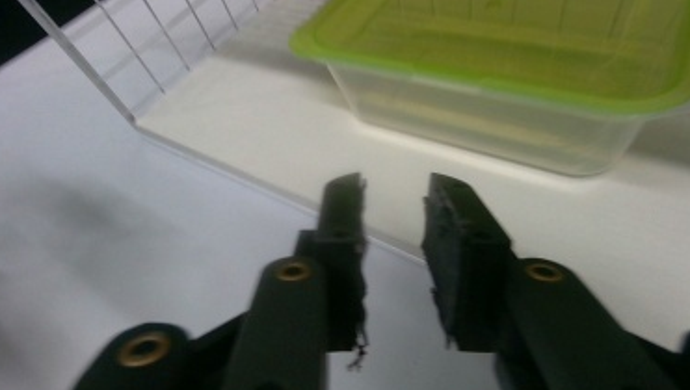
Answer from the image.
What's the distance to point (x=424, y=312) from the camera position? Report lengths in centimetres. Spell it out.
sixteen centimetres
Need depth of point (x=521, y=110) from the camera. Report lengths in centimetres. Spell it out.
fourteen centimetres
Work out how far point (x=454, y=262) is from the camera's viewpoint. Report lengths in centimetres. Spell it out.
eight centimetres
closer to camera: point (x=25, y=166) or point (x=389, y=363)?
point (x=389, y=363)
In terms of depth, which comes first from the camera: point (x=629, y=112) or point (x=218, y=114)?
point (x=629, y=112)
